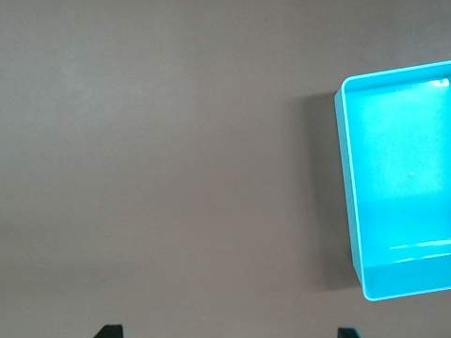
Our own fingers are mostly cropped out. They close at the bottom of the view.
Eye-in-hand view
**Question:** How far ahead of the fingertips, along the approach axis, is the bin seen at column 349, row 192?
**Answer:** 0.384 m

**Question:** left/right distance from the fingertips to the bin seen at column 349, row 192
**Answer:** right by 0.152 m

